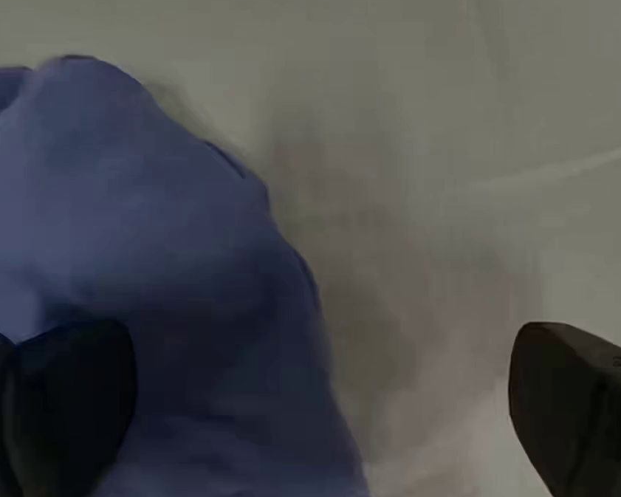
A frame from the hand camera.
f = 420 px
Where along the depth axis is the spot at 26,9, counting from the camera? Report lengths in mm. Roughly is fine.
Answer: 164 mm
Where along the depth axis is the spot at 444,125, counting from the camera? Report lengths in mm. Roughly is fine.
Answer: 155 mm
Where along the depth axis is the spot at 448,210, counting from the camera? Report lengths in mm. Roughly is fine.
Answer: 144 mm
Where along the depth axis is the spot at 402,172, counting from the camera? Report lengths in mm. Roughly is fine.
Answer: 148 mm
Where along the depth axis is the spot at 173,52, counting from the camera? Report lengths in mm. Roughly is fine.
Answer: 159 mm
